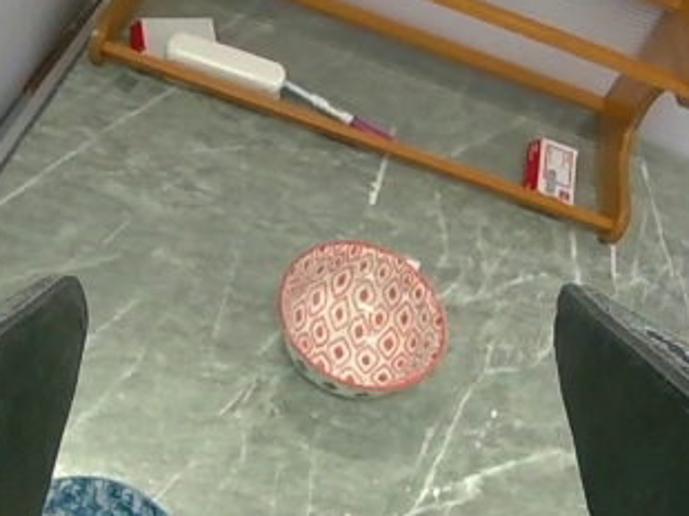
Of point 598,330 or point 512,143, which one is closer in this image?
point 598,330

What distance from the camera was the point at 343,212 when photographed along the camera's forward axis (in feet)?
2.361

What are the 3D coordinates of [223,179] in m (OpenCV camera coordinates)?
(-0.098, -0.065, 0.702)

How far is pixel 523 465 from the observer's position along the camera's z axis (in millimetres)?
629

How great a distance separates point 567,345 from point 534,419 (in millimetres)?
534

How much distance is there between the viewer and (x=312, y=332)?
627 millimetres

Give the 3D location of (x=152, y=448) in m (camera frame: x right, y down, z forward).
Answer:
(-0.121, 0.119, 0.554)

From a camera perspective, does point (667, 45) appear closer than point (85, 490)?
No

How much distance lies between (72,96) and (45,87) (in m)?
0.023

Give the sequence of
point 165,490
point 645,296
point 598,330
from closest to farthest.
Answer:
point 598,330 < point 165,490 < point 645,296

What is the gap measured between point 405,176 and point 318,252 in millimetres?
178

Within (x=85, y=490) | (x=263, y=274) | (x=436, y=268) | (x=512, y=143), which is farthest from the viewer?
(x=512, y=143)

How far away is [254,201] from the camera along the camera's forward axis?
698 mm

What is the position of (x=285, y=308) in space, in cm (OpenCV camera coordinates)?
(-4.0, 3.3, 59.5)

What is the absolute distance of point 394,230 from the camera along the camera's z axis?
725mm

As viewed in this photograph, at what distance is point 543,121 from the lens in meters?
0.866

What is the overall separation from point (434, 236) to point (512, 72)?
242mm

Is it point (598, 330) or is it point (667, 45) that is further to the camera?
point (667, 45)

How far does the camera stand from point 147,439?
557mm

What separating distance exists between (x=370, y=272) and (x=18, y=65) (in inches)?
12.88

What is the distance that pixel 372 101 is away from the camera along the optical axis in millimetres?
808

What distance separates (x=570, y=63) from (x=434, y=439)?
1.431 ft

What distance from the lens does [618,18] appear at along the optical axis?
0.801 metres
